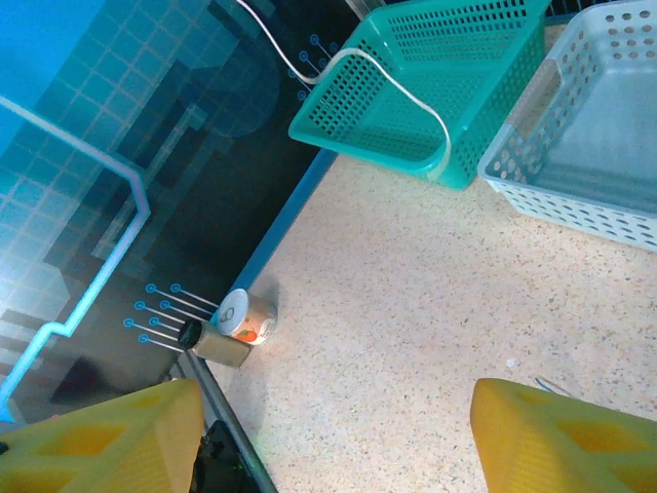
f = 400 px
<question>How much distance lies between the small can @ (x=243, y=316) and pixel (x=621, y=326), point to point? In centimetres, please.</question>
<answer>~45.5 centimeters.</answer>
<question>How far is pixel (x=85, y=419) away from pixel (x=191, y=253)? In centimetres, please.</question>
<answer>~69.2 centimeters.</answer>
<question>Taking pixel (x=619, y=460) as the reference, how far behind it is the small can @ (x=243, y=316) in depth? In centimetres, please.</question>
<answer>~53.5 centimeters.</answer>
<question>Tell me the distance from the viewpoint to pixel (x=621, y=326). In centimetres, please.</question>
<answer>~33.2 centimeters.</answer>
<question>depth from camera for pixel (x=570, y=254)
In centimetres, please.</question>
<answer>~38.6 centimeters.</answer>
<question>quick check: pixel (x=334, y=262) or pixel (x=456, y=390) closer to cam?</question>
<answer>Pixel (x=456, y=390).</answer>
<question>Out of pixel (x=85, y=419) and pixel (x=191, y=253), which one is the farther away?</question>
<answer>Pixel (x=191, y=253).</answer>
<question>How far apart are pixel (x=456, y=390) and pixel (x=619, y=460) in real space, point to point? In centimetres, please.</question>
<answer>~36.6 centimeters.</answer>
